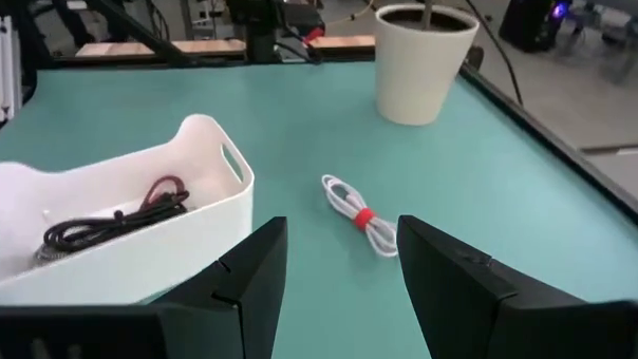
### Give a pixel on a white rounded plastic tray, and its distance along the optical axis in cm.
(209, 194), 37.3 cm

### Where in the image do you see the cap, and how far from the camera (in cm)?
I don't see the cap anywhere in the frame.

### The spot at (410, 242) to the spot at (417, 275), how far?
About 1.0 cm

